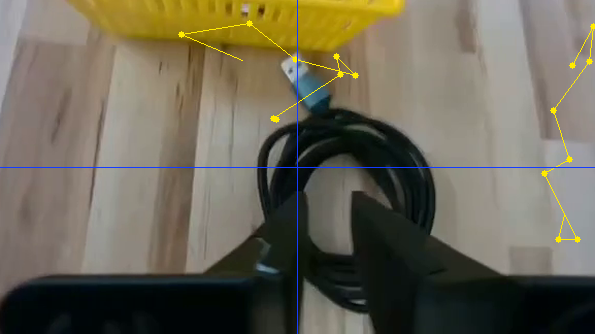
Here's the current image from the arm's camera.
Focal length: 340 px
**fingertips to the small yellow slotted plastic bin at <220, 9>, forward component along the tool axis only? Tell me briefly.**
2.5 inches or so.

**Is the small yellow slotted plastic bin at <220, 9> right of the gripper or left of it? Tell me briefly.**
left

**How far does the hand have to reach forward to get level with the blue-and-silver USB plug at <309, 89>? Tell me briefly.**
Approximately 3.6 inches.

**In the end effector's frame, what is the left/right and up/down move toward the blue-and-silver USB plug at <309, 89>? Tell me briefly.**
It needs 0.3 inches left and 1.0 inches up.

